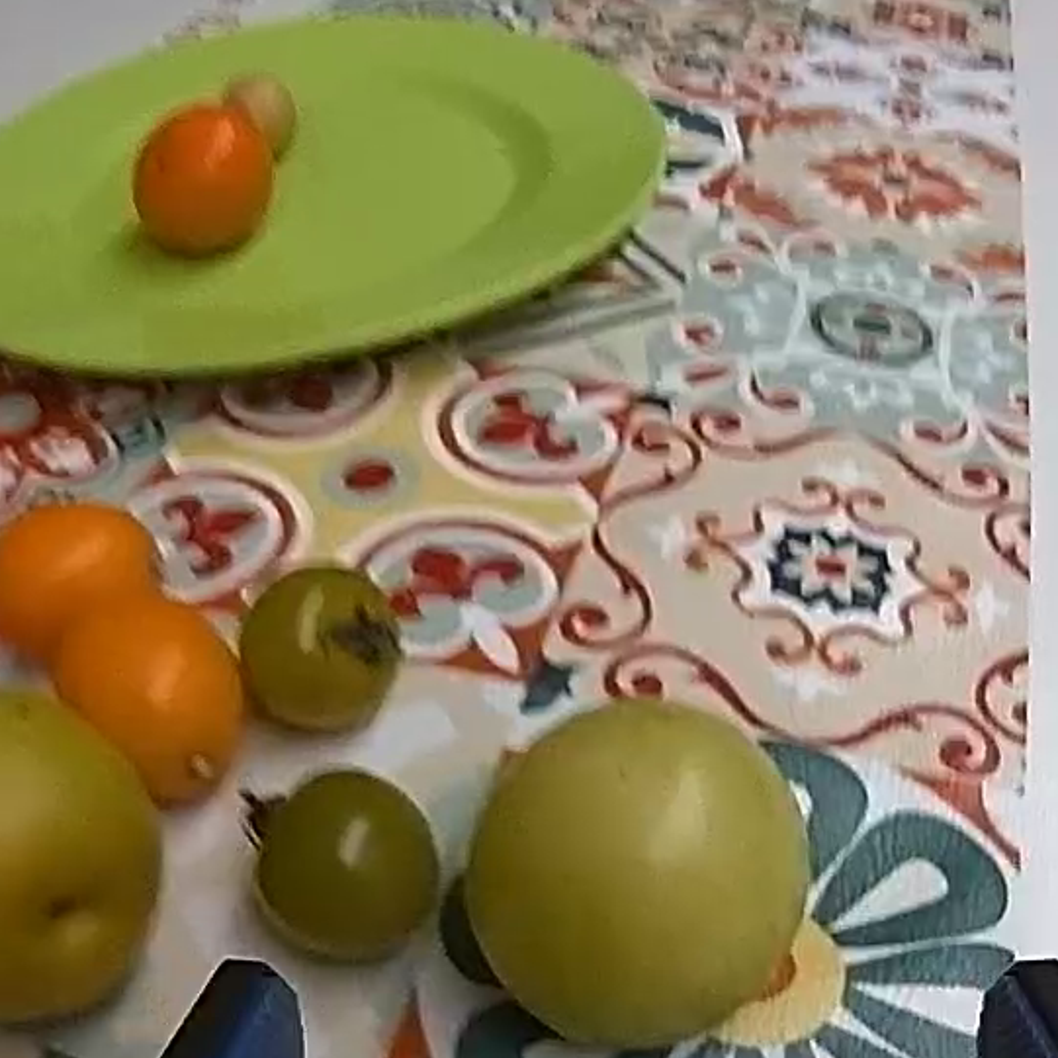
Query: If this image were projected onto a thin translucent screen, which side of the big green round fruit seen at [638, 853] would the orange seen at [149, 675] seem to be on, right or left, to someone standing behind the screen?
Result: right
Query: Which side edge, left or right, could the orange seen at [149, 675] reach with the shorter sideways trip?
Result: left
